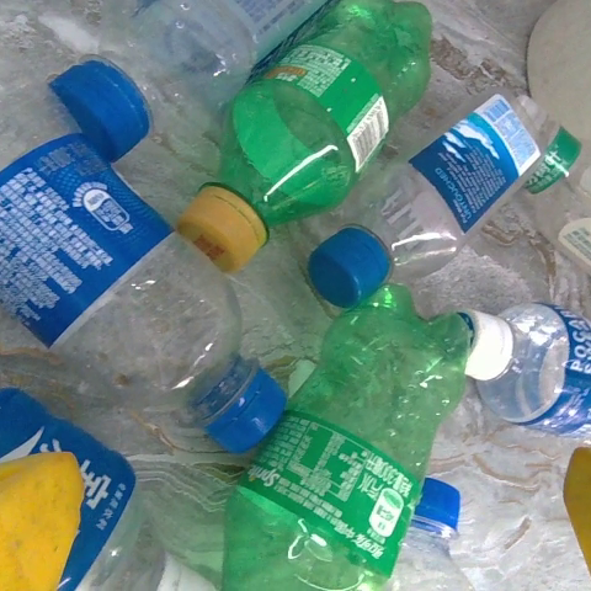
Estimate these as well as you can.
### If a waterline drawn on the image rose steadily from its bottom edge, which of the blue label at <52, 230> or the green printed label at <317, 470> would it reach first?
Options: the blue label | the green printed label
the green printed label

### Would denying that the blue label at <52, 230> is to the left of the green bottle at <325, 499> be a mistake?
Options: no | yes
yes

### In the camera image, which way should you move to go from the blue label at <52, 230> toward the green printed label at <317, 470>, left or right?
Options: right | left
right

